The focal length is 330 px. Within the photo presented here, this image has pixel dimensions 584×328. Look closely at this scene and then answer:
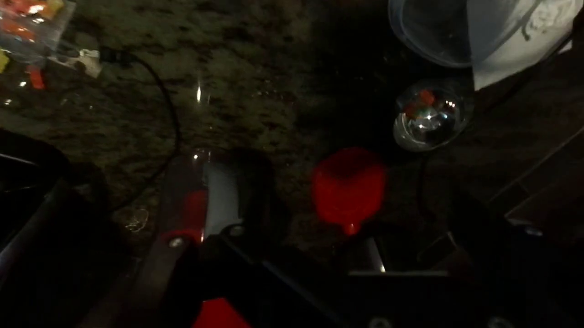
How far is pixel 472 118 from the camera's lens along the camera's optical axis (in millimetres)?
574

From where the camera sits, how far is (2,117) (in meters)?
0.446

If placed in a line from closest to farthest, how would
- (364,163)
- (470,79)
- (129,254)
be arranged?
(470,79) < (364,163) < (129,254)

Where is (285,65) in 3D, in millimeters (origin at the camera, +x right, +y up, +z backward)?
(-13, 137, -458)

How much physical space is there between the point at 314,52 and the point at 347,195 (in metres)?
0.285

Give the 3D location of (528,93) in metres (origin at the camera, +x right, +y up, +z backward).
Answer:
(0.386, 0.119, -0.553)

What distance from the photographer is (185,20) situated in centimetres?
40.0

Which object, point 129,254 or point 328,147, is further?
point 129,254

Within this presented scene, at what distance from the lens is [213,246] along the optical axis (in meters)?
0.116

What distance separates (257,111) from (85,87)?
0.227 m

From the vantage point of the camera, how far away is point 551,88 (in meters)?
0.554

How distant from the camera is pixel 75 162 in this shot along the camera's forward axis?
0.511 metres

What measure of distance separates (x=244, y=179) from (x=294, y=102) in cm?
16.9

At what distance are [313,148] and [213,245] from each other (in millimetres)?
459

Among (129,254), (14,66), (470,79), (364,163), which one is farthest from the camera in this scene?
(129,254)

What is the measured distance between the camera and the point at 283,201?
645mm

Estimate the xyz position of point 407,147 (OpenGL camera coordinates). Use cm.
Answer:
(17.3, 2.8, -51.5)

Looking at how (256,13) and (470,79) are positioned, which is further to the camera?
(470,79)

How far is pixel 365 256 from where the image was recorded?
0.718m

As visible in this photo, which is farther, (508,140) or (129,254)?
(129,254)

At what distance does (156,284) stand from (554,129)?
0.752 meters

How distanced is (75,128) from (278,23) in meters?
0.319

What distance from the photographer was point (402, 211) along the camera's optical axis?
72.7 centimetres
